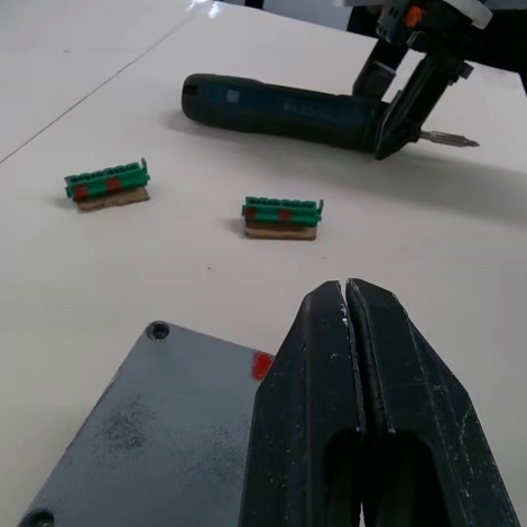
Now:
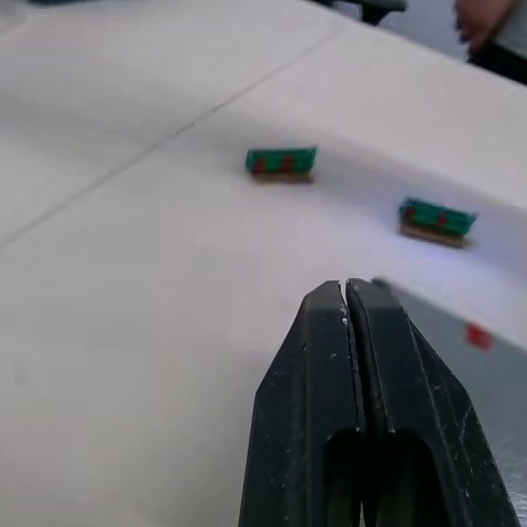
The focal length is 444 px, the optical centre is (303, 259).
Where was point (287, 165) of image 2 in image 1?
[116, 185]
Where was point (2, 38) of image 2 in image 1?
out of view
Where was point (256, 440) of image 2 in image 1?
on the gripper
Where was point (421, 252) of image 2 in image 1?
[267, 255]
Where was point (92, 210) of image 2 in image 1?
out of view
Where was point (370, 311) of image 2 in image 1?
on the gripper
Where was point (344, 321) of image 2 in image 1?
on the gripper
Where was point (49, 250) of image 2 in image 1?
out of view
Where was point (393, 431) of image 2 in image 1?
on the gripper
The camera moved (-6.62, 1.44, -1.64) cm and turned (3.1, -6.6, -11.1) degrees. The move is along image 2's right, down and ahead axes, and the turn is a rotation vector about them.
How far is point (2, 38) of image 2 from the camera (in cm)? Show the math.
In image 1: out of view, so can't triangulate
Depth by eye ≈ 38.2 cm
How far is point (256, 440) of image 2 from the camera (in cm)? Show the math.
In image 1: it moves with the camera, so can't triangulate
Depth by eye ≈ 5.8 cm
